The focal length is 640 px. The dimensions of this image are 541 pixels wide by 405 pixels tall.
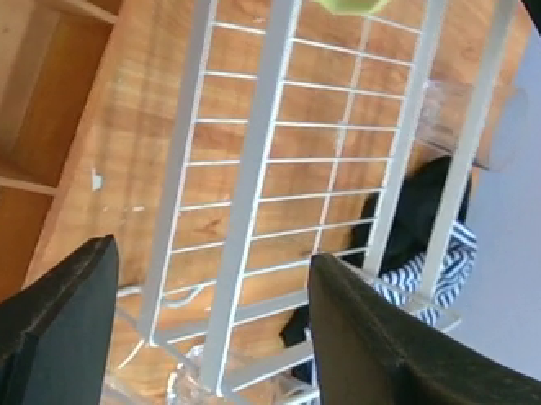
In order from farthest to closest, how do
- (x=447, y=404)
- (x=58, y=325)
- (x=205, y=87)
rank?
(x=205, y=87)
(x=58, y=325)
(x=447, y=404)

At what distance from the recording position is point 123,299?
1.359 feet

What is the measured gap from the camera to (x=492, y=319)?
0.912 m

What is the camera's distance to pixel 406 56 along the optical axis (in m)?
0.607

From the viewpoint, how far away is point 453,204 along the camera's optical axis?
0.518m

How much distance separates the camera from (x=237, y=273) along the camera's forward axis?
0.316 metres

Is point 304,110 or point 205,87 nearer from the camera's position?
point 205,87

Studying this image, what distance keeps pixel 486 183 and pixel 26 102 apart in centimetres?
74.8

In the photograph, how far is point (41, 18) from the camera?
0.300m

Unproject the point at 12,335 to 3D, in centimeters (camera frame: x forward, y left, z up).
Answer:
(8.6, 3.6, -1.8)

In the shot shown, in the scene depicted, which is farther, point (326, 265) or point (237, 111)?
point (237, 111)

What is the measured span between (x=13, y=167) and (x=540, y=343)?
2.552ft

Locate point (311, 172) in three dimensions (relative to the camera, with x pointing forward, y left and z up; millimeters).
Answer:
(545, -33, 26)

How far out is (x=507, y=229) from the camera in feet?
2.975

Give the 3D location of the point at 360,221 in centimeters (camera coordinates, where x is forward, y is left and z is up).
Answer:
(61.9, -8.4, -1.7)

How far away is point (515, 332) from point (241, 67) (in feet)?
2.091

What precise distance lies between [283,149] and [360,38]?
0.120 metres

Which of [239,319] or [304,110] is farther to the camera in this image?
[304,110]

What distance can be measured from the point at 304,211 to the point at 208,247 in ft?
0.387

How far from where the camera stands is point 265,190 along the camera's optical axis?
1.641 ft

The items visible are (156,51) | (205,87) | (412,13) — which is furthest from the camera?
(412,13)

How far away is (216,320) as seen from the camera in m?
0.326

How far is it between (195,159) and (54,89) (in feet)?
0.459
